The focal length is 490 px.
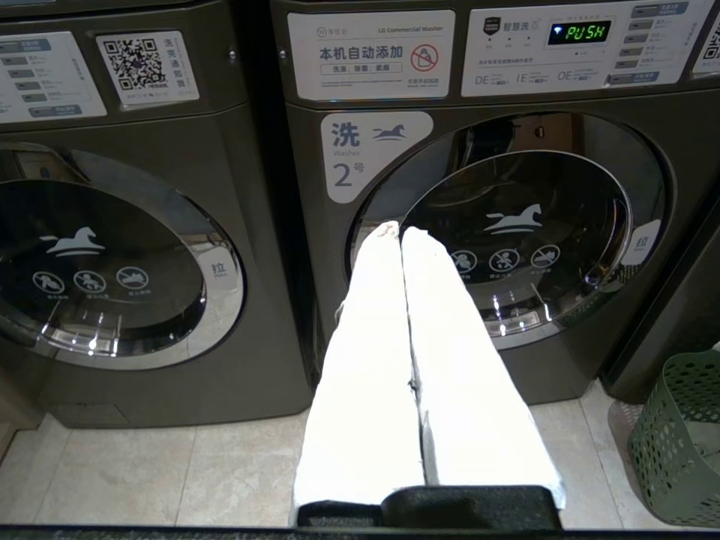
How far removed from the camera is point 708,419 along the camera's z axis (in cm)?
116.4

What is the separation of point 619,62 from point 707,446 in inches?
37.08

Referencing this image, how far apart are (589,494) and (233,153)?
106.2 cm

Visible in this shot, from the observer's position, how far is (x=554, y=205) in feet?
2.62

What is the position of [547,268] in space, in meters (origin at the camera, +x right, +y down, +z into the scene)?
(0.341, -0.003, 0.905)

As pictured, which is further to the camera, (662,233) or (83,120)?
(662,233)

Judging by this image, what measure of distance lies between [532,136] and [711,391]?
0.82 metres

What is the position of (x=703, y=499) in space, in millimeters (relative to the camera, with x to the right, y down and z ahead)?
(653, 438, 939)

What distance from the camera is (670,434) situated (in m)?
0.96

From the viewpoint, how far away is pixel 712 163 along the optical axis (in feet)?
2.47

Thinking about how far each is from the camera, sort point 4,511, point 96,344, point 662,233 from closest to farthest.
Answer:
point 662,233
point 96,344
point 4,511

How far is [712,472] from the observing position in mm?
856

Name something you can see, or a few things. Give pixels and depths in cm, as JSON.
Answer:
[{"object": "green laundry basket", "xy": [670, 457], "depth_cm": 96.7}]

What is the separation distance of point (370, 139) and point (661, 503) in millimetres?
986

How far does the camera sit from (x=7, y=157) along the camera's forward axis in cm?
67.2

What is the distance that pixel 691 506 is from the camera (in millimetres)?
981

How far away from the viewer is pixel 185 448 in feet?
4.02

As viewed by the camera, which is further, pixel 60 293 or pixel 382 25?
pixel 60 293
